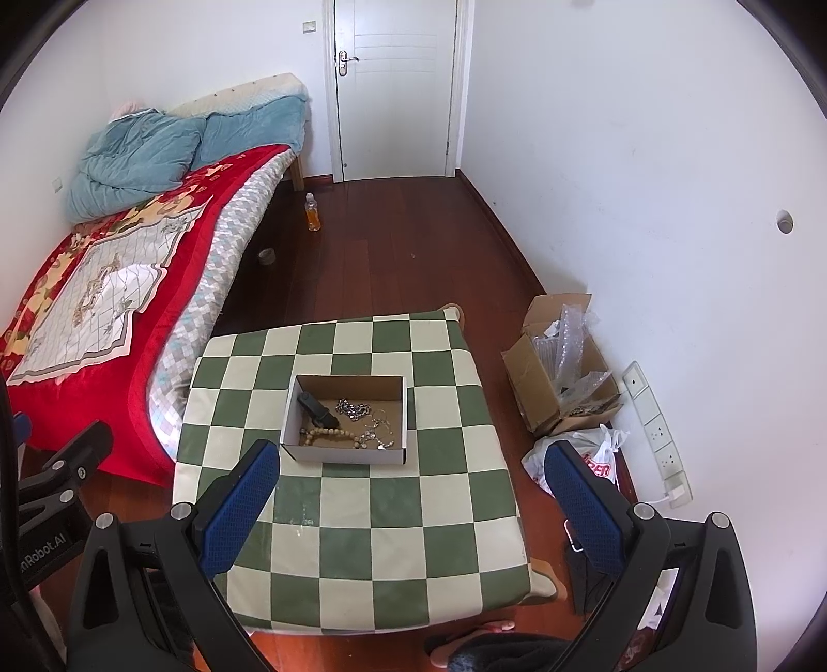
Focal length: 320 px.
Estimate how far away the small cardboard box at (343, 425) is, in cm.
49.5
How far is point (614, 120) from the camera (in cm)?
60.8
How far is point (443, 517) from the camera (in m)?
0.419
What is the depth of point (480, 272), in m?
1.476
